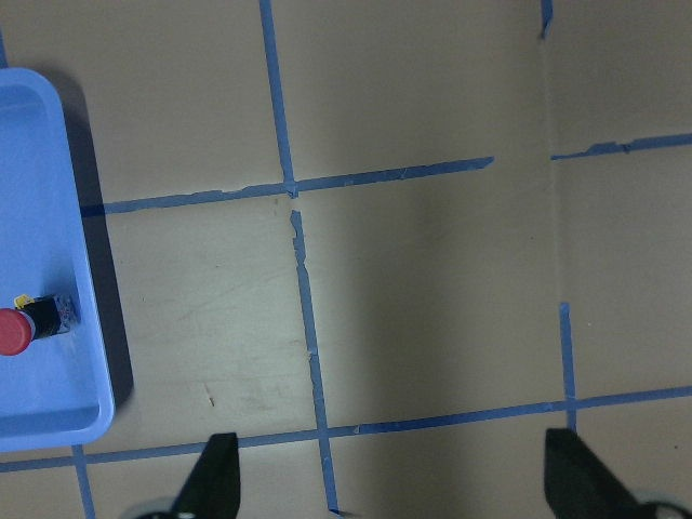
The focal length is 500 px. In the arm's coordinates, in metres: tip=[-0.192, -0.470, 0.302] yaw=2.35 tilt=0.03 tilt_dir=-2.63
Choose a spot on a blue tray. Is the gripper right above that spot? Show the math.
Blue tray: at (56, 394)
Spot straight below the gripper: (362, 294)
Offset right in the picture ≈ -0.294 m
Offset up in the picture ≈ -0.092 m
Picture right, in the arm's axes = (cos(yaw), sin(yaw)) = (cos(2.35), sin(2.35)) = (-0.703, 0.711)
Picture up, in the arm's axes = (-sin(yaw), cos(yaw)) = (-0.711, -0.703)
Move = offset right × picture right + offset up × picture up = -0.294 × (-0.703, 0.711) + (-0.092) × (-0.711, -0.703) = (0.272, -0.144) m
Goal = tip + move = (-0.192, -0.470) + (0.272, -0.144) = (0.080, -0.614) m
Distance to move = √(0.272² + (-0.144)²) = 0.308 m
Lined up (within 0.02 m)? 0.308 ≥ 0.02, so no
